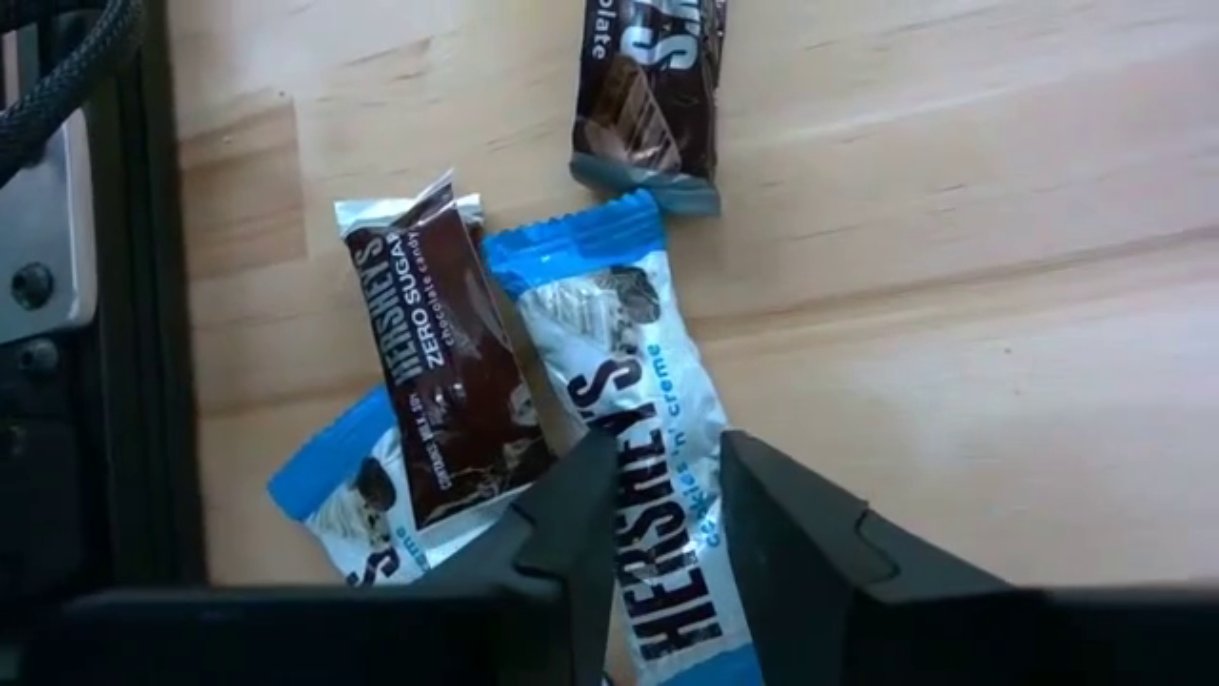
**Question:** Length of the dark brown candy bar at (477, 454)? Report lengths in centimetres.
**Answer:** ~5.8cm

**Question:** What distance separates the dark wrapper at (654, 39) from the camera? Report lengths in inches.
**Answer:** ~4.2in

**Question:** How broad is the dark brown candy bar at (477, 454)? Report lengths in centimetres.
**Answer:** ~2.4cm

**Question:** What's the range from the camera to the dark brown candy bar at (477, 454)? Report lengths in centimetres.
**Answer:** ~11.4cm

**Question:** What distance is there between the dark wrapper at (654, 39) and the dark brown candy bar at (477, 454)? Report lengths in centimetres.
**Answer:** ~8.0cm

